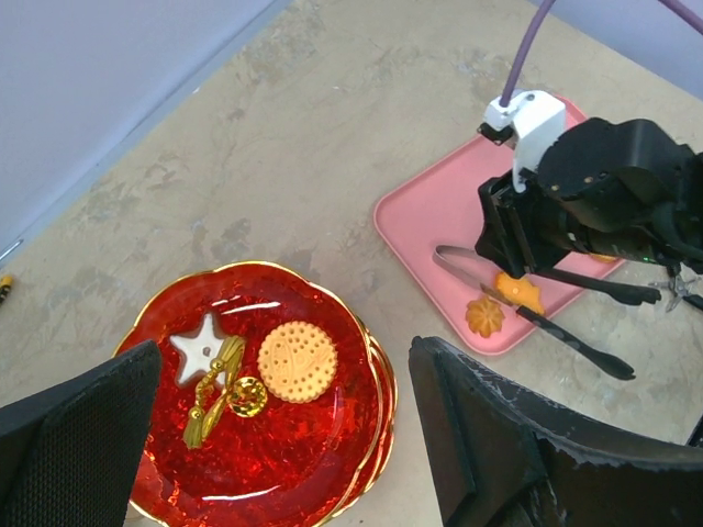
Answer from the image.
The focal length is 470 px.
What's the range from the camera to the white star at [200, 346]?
28.2 cm

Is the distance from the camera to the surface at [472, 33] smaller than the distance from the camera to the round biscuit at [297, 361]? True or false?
False

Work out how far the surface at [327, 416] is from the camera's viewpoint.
27.6 cm

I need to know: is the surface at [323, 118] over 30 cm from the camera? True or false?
True

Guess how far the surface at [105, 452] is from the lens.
10.4 cm

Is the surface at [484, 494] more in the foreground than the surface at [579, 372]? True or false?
True

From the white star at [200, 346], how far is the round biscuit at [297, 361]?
6.0 cm

